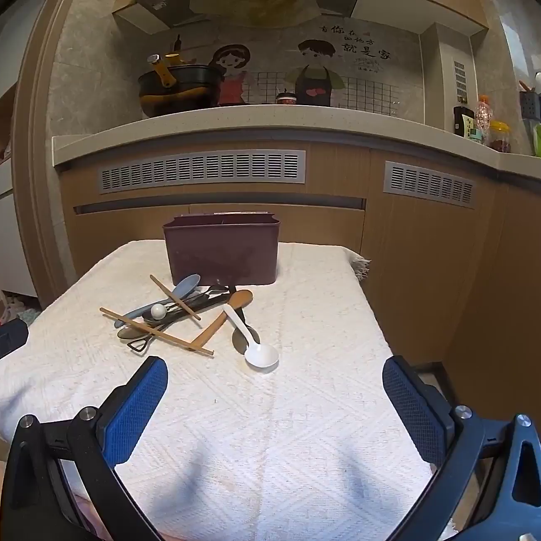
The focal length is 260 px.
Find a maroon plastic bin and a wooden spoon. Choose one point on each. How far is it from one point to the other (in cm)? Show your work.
Maroon plastic bin: at (231, 249), depth ≈ 39.5 cm
Wooden spoon: at (242, 297), depth ≈ 37.6 cm
Difference across the image ≈ 7.8 cm
Depth difference = 39.5 - 37.6 = 1.9 cm
Distance = sqrt(difference across the image^2 + depth difference^2) = sqrt(7.8^2 + 1.9^2) = 8.0 cm
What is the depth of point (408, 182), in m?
0.536
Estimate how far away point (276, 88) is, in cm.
89.8
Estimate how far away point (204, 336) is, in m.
0.302
